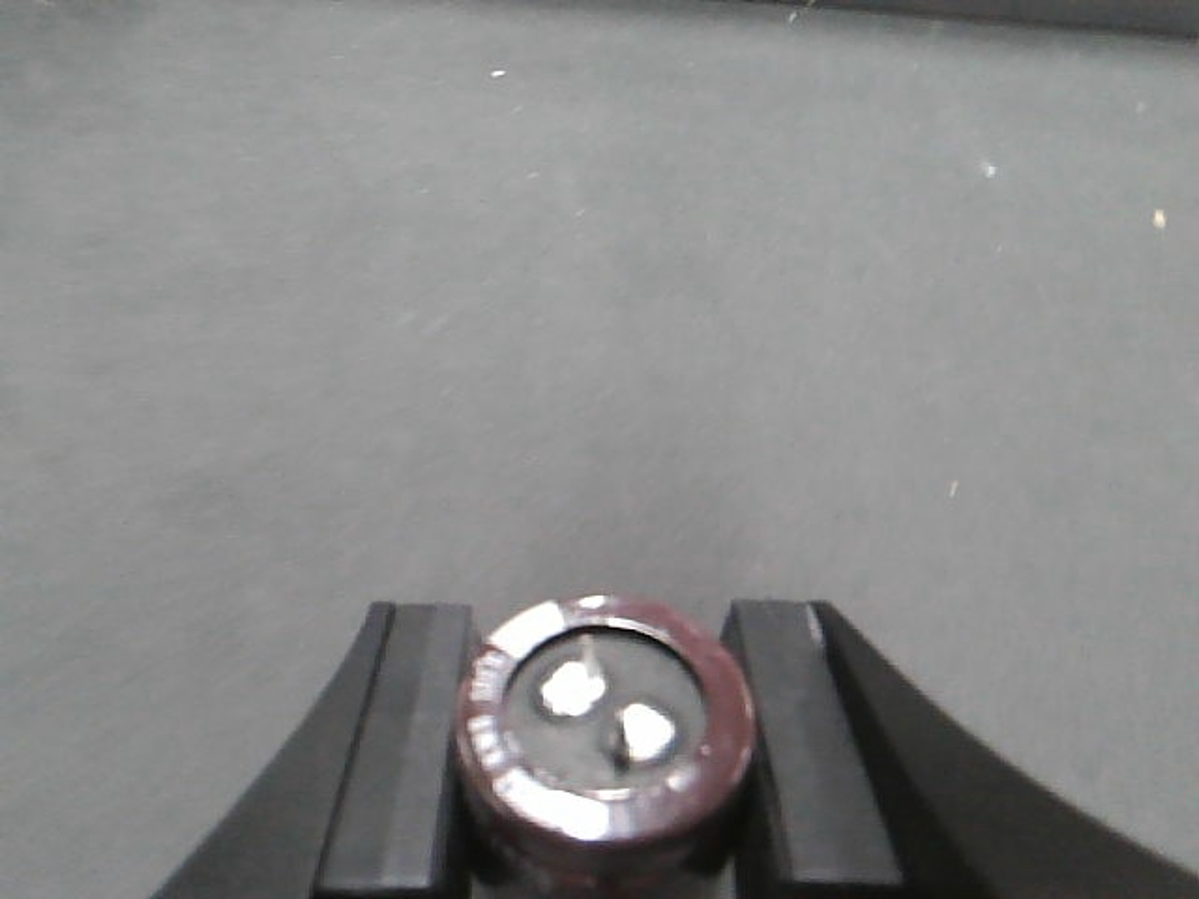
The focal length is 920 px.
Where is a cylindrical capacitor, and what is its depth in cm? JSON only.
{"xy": [606, 735], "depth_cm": 8.9}
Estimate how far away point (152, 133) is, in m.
0.546
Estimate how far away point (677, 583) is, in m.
0.383
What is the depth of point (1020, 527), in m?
0.416
